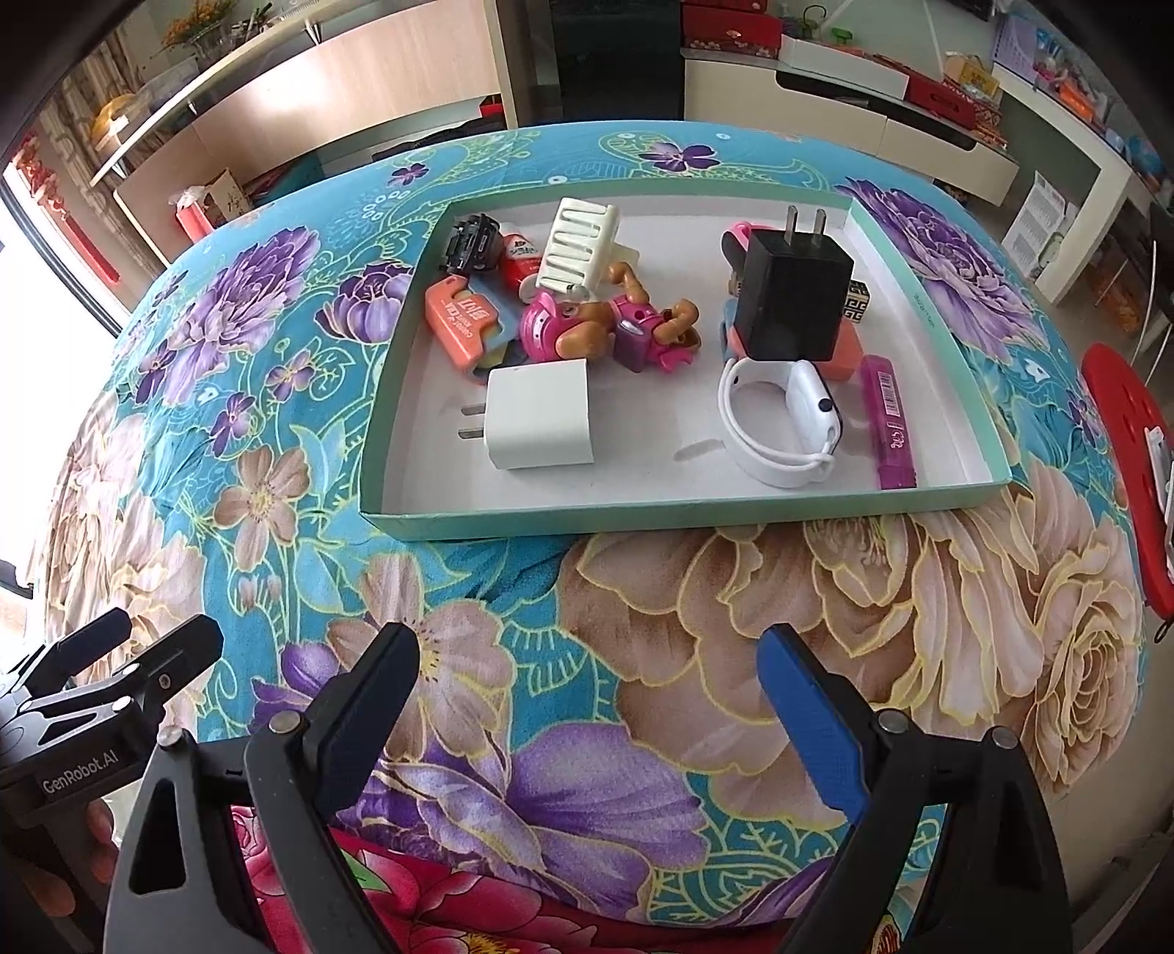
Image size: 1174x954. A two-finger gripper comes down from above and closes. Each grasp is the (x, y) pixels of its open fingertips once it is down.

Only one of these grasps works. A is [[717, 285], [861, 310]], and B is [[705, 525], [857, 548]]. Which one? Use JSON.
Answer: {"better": "A", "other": "misses"}

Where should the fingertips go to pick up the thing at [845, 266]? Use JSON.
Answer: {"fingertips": [[716, 298], [867, 326]]}

